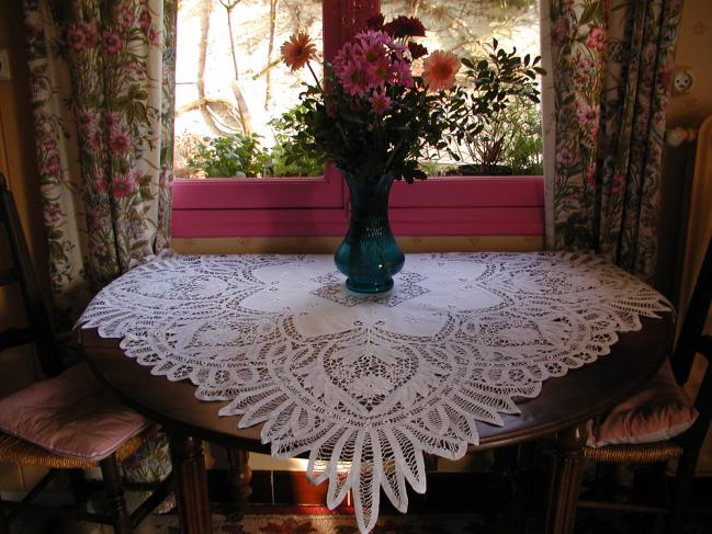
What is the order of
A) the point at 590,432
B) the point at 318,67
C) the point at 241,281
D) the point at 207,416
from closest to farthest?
the point at 207,416 → the point at 590,432 → the point at 241,281 → the point at 318,67

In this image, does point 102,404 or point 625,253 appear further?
point 625,253

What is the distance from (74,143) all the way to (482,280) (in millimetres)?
1130

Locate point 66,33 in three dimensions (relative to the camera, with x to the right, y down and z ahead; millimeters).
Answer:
(-719, -580, 1436)

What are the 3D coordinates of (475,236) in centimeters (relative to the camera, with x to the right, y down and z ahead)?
(36, -9, 174)

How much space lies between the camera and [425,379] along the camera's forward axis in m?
0.92

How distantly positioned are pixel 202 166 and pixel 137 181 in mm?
286

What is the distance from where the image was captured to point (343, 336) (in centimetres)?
109

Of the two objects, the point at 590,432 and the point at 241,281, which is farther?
the point at 241,281

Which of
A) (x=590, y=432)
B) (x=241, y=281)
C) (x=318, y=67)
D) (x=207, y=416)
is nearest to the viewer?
(x=207, y=416)

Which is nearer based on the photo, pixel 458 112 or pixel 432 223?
pixel 458 112

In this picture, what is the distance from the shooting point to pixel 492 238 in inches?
68.5

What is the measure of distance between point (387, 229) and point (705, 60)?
1.01m

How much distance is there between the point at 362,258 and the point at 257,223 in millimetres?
563

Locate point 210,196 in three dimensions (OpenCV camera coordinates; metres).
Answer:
(-0.44, -0.21, 1.73)

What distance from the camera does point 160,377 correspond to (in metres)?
0.96

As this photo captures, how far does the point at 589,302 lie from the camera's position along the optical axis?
4.03ft

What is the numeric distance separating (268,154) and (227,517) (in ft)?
3.74

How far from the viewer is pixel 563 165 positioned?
60.8 inches

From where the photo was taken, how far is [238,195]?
1.73 metres

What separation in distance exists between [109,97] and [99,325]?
2.10 ft

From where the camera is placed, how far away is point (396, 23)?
1112mm

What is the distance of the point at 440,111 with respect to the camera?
3.85 ft
